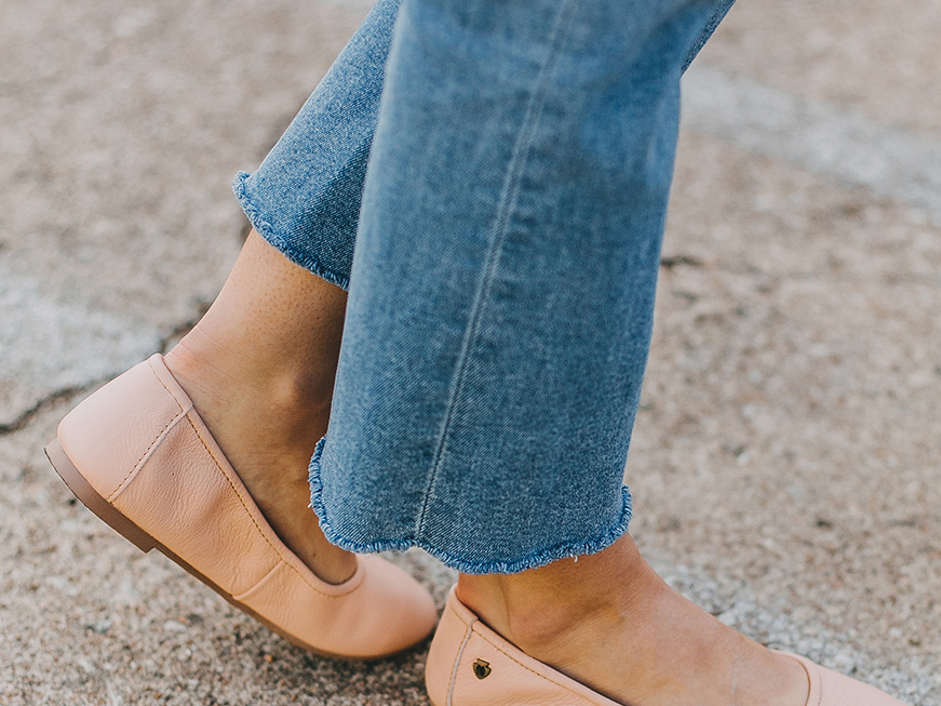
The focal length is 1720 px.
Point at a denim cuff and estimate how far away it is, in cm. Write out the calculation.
Pixel: (457, 556)
Edges: (318, 520), (609, 546)
Apparent size = sqrt((609 - 318)**2 + (546 - 520)**2) = 292 px
Real size ~ 12.8 cm
Distance = focal length * real size / apparent size = 1720 * 12.8 / 292 = 75.4 cm
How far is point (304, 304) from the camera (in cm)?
80.1
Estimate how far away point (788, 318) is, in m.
1.163
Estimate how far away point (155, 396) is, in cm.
81.6
